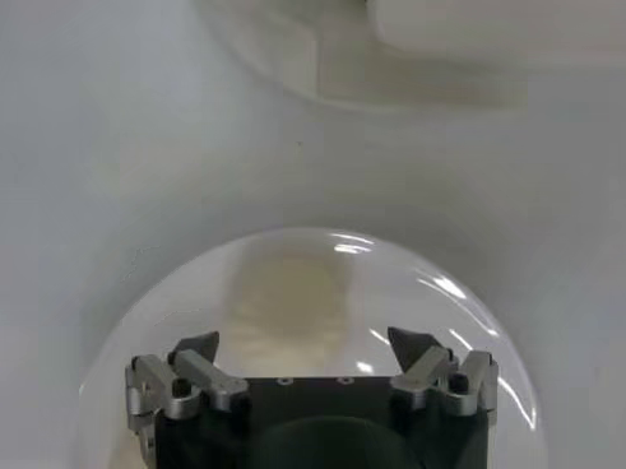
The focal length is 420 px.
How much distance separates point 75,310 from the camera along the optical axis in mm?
282

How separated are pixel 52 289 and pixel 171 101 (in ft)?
0.514

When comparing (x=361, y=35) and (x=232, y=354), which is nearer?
(x=232, y=354)

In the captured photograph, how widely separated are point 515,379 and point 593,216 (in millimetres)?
132

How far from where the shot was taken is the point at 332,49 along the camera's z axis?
0.990ft

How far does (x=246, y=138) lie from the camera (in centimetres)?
29.6

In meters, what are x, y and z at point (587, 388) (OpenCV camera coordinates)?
(0.198, 0.111, 0.313)

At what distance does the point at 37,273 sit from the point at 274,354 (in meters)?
0.176

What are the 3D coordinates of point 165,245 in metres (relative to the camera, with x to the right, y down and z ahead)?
(-0.104, 0.008, 0.289)

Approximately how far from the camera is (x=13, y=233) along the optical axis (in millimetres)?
279

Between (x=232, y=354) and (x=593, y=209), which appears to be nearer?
(x=232, y=354)

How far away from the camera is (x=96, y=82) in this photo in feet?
0.943

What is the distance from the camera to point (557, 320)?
1.023 ft

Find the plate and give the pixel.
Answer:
(181, 319)

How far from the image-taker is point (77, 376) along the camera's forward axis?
28.1 centimetres

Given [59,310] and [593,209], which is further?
[593,209]

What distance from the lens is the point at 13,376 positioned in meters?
0.277

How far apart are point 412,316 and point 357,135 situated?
13.2 cm
